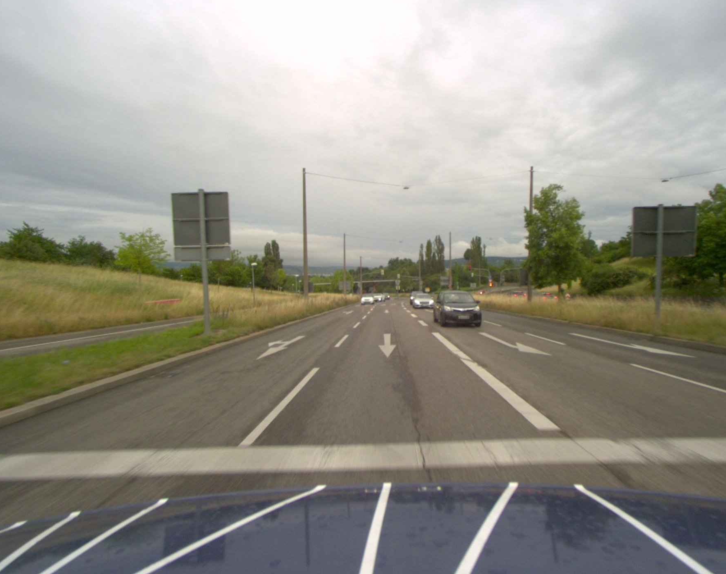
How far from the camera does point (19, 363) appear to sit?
8916 mm

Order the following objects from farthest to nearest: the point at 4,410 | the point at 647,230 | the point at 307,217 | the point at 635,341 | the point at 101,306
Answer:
the point at 307,217 > the point at 101,306 > the point at 647,230 > the point at 635,341 > the point at 4,410

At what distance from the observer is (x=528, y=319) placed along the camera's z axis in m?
21.5

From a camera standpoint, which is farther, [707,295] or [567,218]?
[707,295]

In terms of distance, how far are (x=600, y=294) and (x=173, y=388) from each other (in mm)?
59068

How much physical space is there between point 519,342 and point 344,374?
6931mm

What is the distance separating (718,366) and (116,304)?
78.4 feet

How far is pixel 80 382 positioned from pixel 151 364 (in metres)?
1.64

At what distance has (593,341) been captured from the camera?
39.8ft

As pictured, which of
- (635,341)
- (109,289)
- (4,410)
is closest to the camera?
(4,410)

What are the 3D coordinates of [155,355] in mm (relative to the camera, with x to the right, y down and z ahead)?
(-5067, 1697, 9565)

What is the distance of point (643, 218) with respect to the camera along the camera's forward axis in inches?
501

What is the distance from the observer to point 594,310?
16.5 meters

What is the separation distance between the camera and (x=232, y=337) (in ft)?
42.6

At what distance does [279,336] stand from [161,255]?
46.7 ft

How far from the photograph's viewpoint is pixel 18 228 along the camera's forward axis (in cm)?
6801

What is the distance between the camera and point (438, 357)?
361 inches

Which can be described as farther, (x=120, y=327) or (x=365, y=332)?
(x=120, y=327)

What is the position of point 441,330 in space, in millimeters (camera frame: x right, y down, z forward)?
(3461, 1856, 15813)

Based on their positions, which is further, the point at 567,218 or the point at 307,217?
the point at 307,217

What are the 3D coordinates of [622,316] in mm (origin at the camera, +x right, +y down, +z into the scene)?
(10328, 1169, 14077)

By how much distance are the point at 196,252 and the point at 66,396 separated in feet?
25.5

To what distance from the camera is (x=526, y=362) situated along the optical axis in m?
8.49
